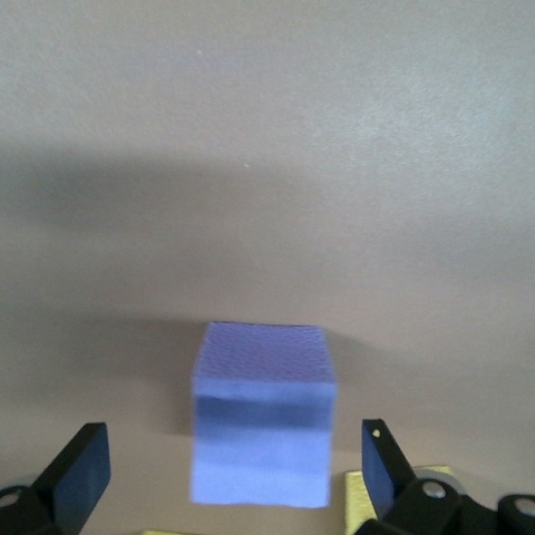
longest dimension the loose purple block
about 8.2cm

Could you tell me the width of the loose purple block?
about 5.8cm

